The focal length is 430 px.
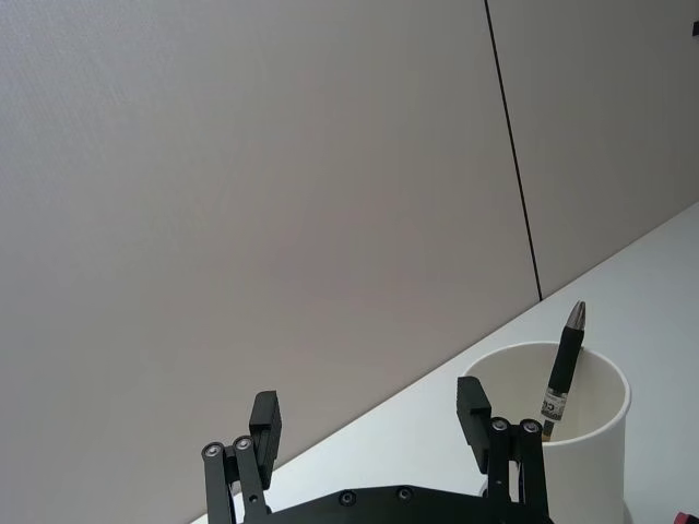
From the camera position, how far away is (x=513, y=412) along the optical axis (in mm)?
276

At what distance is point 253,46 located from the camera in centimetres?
34.1

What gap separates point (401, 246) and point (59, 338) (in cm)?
29.6

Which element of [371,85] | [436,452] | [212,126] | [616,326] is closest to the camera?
[212,126]

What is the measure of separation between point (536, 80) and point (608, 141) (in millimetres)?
155

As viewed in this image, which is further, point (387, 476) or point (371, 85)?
point (371, 85)

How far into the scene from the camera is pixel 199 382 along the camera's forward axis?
0.355 meters

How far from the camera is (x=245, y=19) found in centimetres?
33.5

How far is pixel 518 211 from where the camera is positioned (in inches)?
19.69

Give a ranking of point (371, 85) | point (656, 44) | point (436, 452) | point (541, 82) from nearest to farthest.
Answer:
point (436, 452)
point (371, 85)
point (541, 82)
point (656, 44)

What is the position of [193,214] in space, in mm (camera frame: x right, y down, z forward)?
(-124, -32, 337)

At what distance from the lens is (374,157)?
15.91 inches

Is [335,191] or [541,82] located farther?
[541,82]

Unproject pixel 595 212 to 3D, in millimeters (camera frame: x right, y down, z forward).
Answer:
(324, -58, 567)

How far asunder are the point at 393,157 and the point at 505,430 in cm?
30.7

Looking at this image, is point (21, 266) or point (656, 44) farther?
point (656, 44)

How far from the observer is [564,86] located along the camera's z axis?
50.6 cm

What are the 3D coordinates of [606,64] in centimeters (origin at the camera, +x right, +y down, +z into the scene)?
(32.1, -24.0, 53.5)

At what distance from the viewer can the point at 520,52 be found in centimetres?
46.8

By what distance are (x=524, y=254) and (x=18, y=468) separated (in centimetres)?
51.6

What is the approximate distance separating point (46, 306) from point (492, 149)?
0.433m

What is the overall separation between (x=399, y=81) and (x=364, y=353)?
0.264m

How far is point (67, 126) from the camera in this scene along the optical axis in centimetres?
29.0
